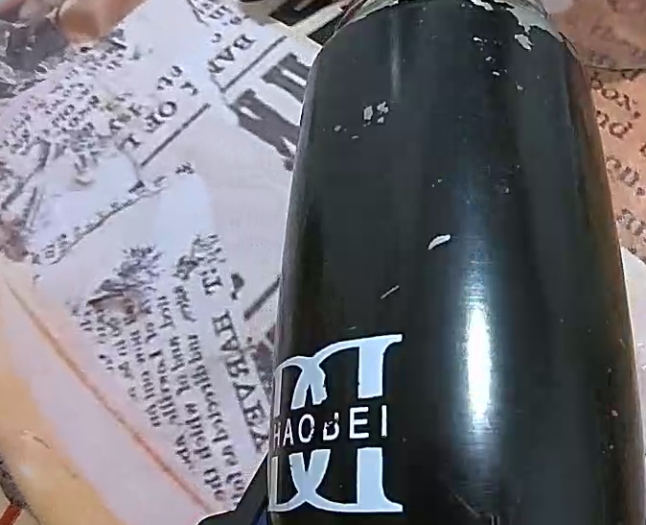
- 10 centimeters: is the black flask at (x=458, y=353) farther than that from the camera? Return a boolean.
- false
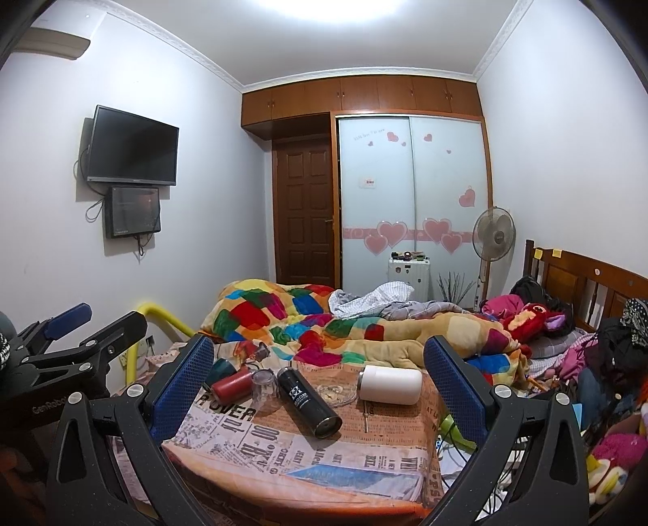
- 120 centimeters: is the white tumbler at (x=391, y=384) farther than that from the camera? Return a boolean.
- false
